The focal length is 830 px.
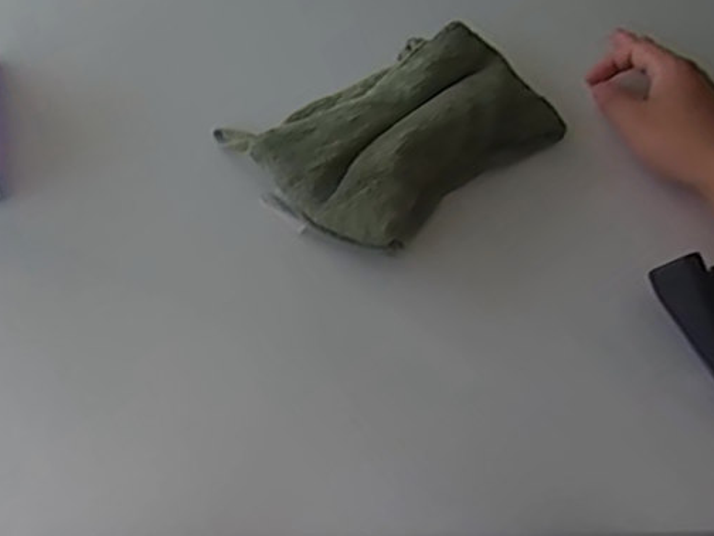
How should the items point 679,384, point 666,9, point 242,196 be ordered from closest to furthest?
point 679,384, point 242,196, point 666,9

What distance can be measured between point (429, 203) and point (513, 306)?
86mm

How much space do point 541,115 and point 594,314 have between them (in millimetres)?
147

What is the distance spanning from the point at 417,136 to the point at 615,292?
149 millimetres

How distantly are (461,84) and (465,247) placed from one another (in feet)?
0.358

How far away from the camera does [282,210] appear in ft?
1.703

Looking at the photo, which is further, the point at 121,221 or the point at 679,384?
the point at 121,221

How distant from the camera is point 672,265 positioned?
1.583 feet

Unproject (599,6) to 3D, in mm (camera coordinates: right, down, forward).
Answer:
(264, -285, 904)

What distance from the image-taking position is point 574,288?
544mm

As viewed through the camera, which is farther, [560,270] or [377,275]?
[560,270]

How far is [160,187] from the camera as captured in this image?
0.545 metres

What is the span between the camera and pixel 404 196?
495 mm

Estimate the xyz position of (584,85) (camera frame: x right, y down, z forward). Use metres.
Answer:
(0.163, -0.131, 0.601)

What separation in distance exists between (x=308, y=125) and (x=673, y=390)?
0.858 ft

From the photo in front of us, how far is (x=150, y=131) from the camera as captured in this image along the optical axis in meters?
0.566

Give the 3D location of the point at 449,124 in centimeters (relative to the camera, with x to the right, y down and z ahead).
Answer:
(5.8, -9.0, 51.7)

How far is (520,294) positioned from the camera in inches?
21.49

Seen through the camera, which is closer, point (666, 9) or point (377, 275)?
point (377, 275)

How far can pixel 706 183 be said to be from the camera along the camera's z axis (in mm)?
513

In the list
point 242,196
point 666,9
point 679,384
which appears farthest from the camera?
point 666,9

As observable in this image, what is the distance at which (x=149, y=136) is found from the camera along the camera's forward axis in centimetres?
56.3

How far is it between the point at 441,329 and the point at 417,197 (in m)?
0.081
